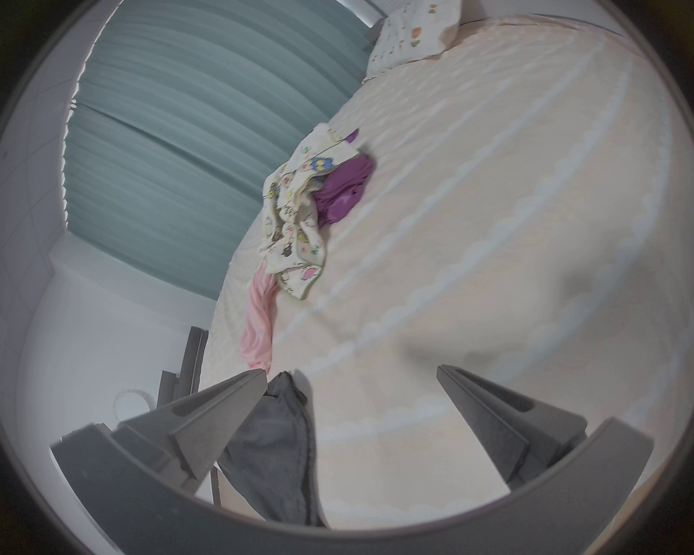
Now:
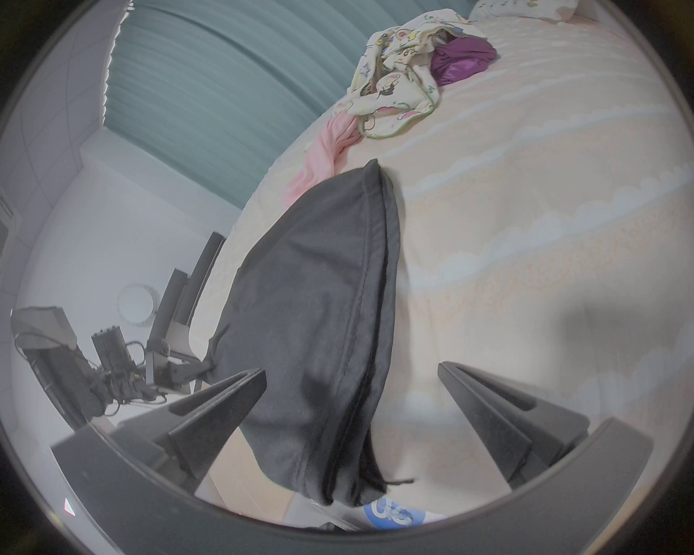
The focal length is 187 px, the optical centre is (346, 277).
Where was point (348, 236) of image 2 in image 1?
[282, 408]
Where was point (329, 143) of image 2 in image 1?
[259, 302]
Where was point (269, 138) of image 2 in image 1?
[222, 230]
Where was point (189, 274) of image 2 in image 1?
[177, 374]
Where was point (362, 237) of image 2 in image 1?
[289, 410]
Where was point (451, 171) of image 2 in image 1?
[327, 361]
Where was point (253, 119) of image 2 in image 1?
[203, 216]
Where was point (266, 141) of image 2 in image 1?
[220, 234]
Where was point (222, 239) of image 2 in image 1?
[202, 332]
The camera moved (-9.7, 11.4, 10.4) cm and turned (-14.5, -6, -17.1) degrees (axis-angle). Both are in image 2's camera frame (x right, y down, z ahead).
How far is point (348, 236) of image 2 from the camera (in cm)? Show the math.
In image 1: (282, 408)
Lens distortion: too large to triangulate
Estimated depth ≈ 14.1 cm
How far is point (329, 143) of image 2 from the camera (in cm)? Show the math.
In image 1: (259, 302)
Lens distortion: too large to triangulate
Estimated depth ≈ 24.5 cm
